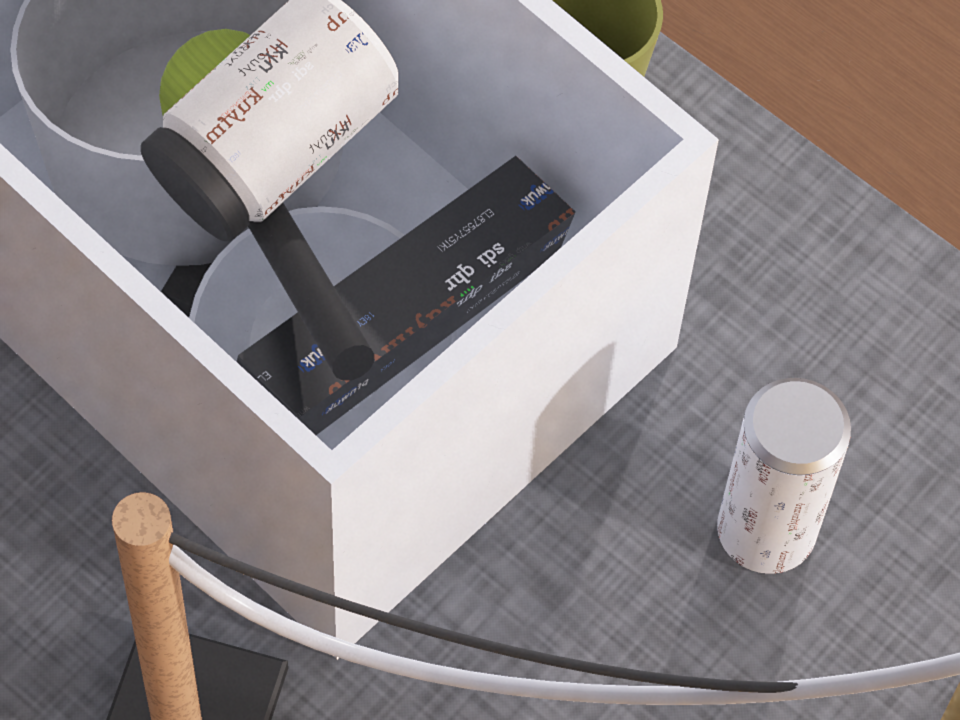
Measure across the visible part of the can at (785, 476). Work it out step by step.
Physical size ≈ 5.2 cm
Endpoints: (732, 462), (832, 489)
Size in the image = sqrt((832 - 732)^2 + (489 - 462)^2) = 104 px
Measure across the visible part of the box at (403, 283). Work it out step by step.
Physical size ≈ 5.6 cm
Endpoints: (380, 253), (444, 338)
Size in the image = sqrt((444 - 380)^2 + (338 - 253)^2) = 106 px
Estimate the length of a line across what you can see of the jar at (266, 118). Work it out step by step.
Physical size ≈ 13.0 cm
Endpoints: (175, 201), (368, 26)
Size in the image = sqrt((368 - 175)^2 + (201 - 26)^2) = 261 px
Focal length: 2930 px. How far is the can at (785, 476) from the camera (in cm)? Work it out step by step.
Depth = focal length * physical size / size in the image = 2930 * 5.2 / 104 = 146.5 cm
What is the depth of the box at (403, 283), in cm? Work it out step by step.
Depth = focal length * physical size / size in the image = 2930 * 5.6 / 106 = 154.8 cm
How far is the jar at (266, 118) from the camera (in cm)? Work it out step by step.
Depth = focal length * physical size / size in the image = 2930 * 13.0 / 261 = 145.9 cm
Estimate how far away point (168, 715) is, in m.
1.415
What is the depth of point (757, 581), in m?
1.547
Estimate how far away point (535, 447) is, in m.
1.532
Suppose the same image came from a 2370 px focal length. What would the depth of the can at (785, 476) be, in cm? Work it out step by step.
Depth = focal length * physical size / size in the image = 2370 * 5.2 / 104 = 118.5 cm
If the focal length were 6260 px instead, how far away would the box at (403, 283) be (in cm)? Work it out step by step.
Depth = focal length * physical size / size in the image = 6260 * 5.6 / 106 = 330.7 cm
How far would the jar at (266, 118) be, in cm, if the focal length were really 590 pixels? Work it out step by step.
Depth = focal length * physical size / size in the image = 590 * 13.0 / 261 = 29.4 cm
